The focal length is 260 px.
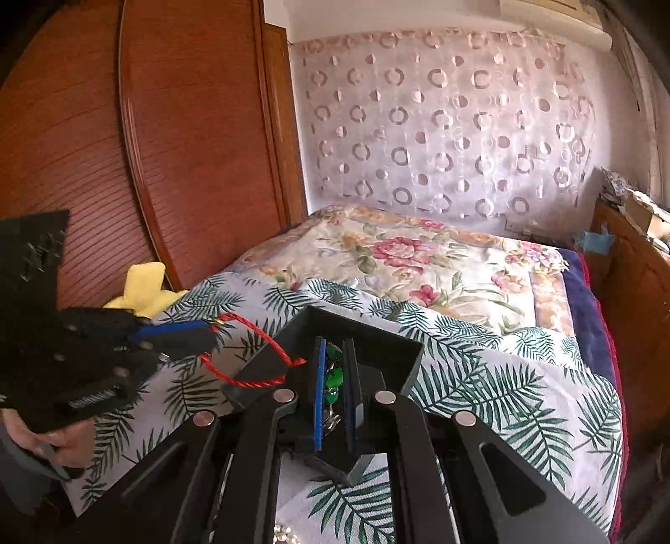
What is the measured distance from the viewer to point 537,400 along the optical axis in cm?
18.0

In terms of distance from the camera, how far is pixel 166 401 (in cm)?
23.3

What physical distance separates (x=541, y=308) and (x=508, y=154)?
1.280m

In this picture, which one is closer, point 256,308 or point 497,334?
point 256,308

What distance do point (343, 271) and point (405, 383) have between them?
0.768 metres

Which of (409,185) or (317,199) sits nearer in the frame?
(409,185)

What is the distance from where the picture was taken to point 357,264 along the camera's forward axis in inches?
37.98

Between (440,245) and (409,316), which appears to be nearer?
(409,316)

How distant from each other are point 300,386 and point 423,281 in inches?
32.36

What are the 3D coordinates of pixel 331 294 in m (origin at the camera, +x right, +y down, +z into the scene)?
(-0.009, 0.038, 0.762)

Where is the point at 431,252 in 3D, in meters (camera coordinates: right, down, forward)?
(0.405, -0.124, 1.016)

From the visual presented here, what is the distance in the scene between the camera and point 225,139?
904 mm

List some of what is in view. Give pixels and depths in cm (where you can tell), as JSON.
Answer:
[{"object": "green stone bracelet", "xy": [335, 377]}, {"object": "red cord", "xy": [271, 342]}, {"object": "open box", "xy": [377, 335], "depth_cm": 22.6}]

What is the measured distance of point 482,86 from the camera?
3.719 feet

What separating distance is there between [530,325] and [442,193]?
4.614 feet

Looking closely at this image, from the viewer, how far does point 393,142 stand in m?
1.697

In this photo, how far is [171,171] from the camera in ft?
2.432

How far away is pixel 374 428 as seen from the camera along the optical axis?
6.9 cm
